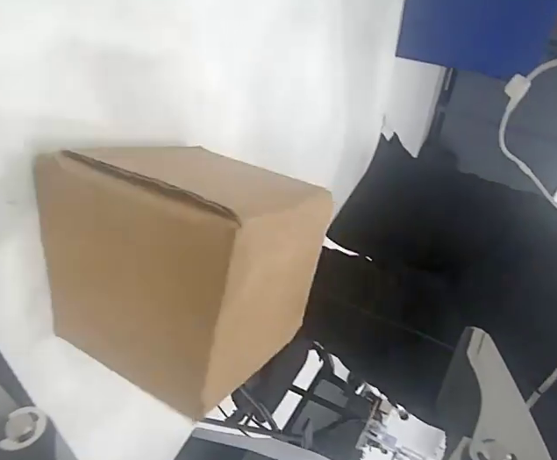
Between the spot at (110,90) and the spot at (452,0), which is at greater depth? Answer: The spot at (452,0) is farther.
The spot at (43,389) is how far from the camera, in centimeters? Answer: Approximately 18.0cm.
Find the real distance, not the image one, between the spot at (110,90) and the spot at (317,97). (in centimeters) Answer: Straight line: 22.0cm.
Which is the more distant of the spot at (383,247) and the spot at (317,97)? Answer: That would be the spot at (383,247).
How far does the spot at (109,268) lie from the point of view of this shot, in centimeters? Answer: Around 14.9cm.
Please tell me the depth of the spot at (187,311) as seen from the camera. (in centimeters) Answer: 13.8cm from the camera.
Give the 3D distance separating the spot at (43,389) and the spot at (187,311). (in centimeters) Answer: The distance is about 10.1cm.
